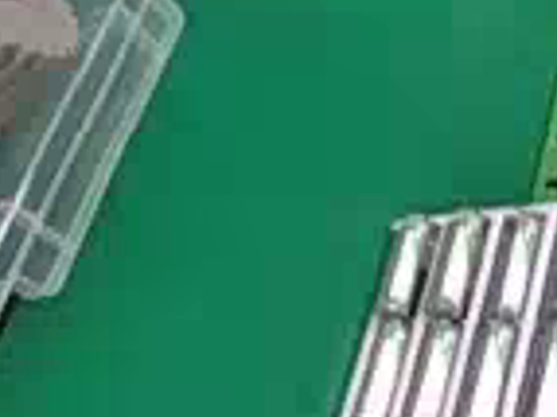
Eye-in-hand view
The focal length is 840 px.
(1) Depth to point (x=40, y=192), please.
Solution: around 308 mm
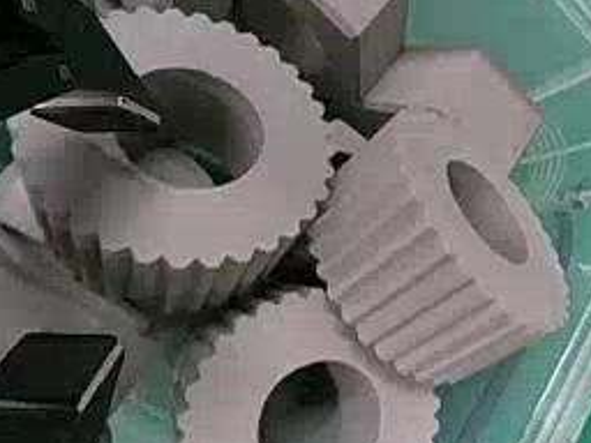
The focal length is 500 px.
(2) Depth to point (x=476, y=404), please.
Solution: around 203 mm
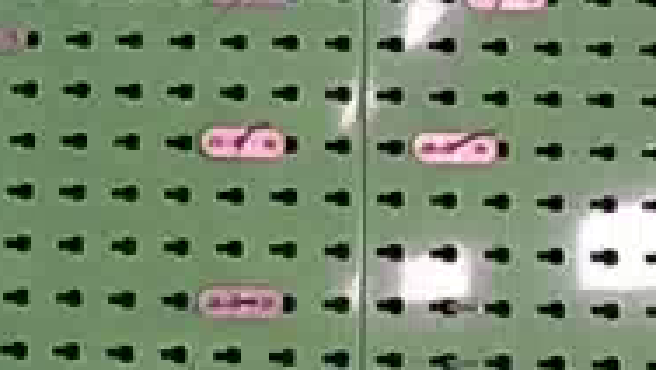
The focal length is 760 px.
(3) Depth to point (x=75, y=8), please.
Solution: around 719 mm
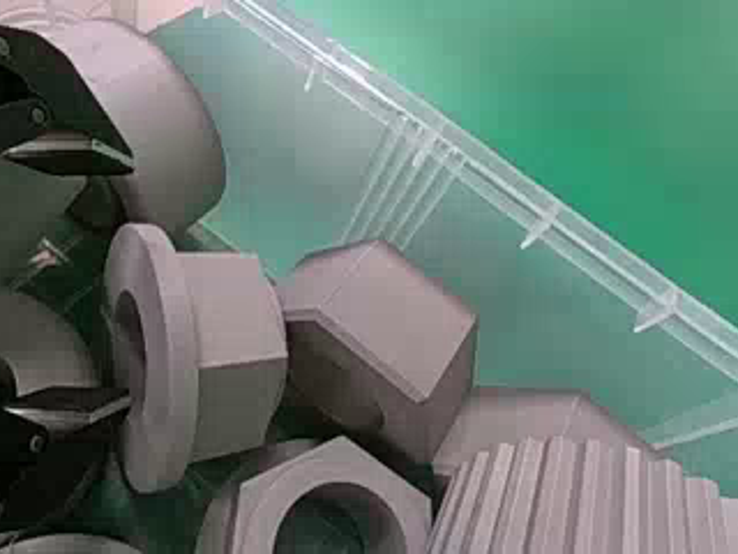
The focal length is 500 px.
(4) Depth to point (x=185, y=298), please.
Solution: around 160 mm
